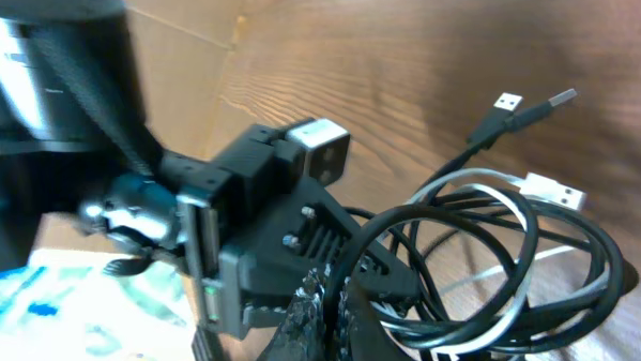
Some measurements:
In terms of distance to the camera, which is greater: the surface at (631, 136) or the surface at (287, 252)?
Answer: surface at (631, 136)
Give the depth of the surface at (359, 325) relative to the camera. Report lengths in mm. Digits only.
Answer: 68
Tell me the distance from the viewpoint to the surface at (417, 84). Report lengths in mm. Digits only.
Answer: 332
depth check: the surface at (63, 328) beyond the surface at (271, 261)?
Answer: yes
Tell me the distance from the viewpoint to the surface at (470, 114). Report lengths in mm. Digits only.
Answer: 279
